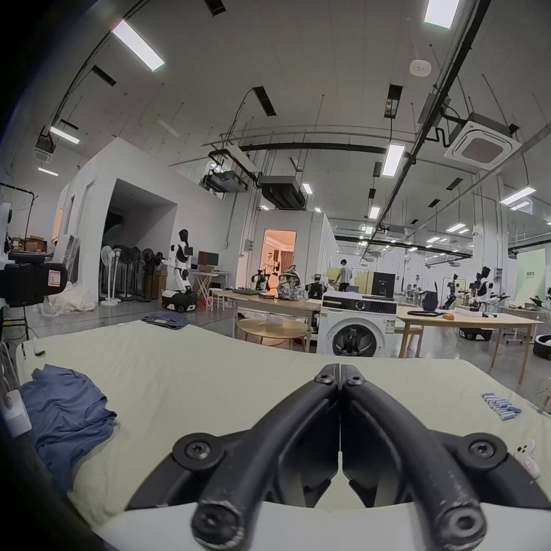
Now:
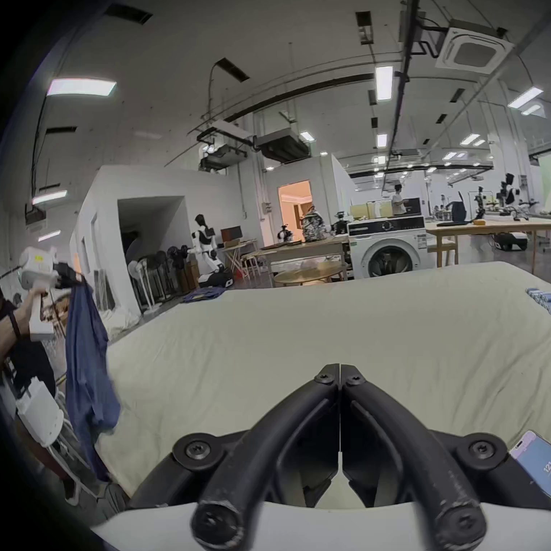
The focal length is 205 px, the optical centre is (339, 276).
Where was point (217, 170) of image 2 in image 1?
[216, 192]
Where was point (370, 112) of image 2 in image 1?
[371, 183]
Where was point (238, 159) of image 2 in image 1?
[238, 189]
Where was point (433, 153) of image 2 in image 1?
[418, 233]
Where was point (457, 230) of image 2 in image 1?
[425, 321]
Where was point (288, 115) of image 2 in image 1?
[297, 163]
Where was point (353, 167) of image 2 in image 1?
[340, 229]
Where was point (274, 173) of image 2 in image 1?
[266, 214]
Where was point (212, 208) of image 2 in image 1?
[199, 227]
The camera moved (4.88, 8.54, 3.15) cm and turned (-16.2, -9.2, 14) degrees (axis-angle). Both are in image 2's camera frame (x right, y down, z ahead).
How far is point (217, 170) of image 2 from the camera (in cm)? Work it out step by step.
Same point in image 1: (216, 192)
Lens distortion: too large to triangulate
Depth: about 541.7 cm
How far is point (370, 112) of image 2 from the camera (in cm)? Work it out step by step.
Same point in image 1: (371, 183)
Lens distortion: too large to triangulate
Depth: about 656.6 cm
